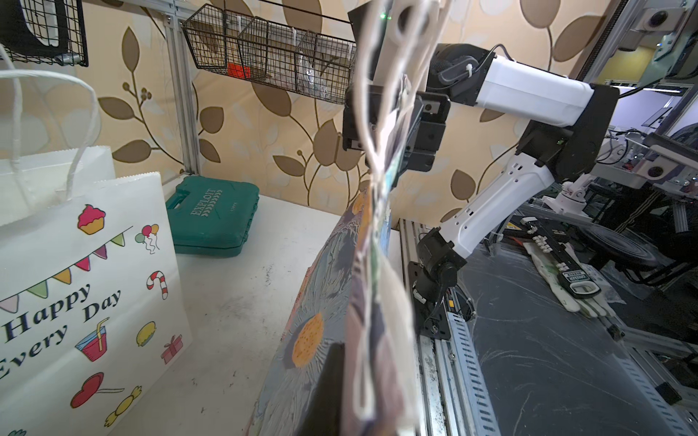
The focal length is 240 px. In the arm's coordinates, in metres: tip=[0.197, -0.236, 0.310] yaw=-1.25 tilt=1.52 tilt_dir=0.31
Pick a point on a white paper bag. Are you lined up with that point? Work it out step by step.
White paper bag: at (95, 332)
Where the gripper would land if lowered straight down: below the picture
Gap right in the picture ≈ -0.219 m
Gap up in the picture ≈ 0.093 m
Picture right, in the arm's axes = (cos(yaw), sin(yaw)) = (cos(-1.25), sin(-1.25)) = (0.315, -0.949)
Picture up, in the arm's axes = (-sin(yaw), cos(yaw)) = (0.949, 0.315)
Move = gap right · picture right + gap up · picture up = -0.219 · (0.315, -0.949) + 0.093 · (0.949, 0.315) = (0.019, 0.237) m
Goal = tip + move = (0.197, -0.236) + (0.019, 0.237) = (0.216, 0.001) m
Distance to move = √(0.019² + 0.237²) = 0.238 m
Lined up (within 0.02 m)? 0.238 ≥ 0.02, so no
